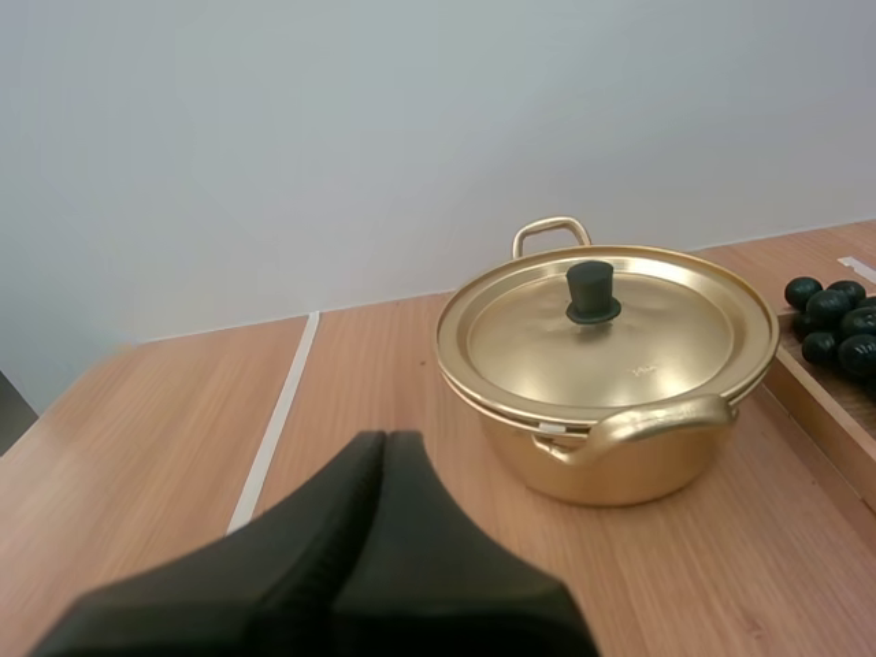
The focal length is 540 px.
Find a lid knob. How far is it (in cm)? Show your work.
Position in the image: (591, 279)
Opposite edges: (594, 260), (594, 323)
Span in pixels = 323 − 260 = 63 px
True span ≈ 3.2 cm
Distance from the camera = focal length × true span / span in pixels = 540 × 3.2 / 63 = 27.4 cm
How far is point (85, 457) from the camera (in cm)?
37.8
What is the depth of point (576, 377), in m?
0.245
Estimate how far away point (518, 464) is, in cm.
26.9
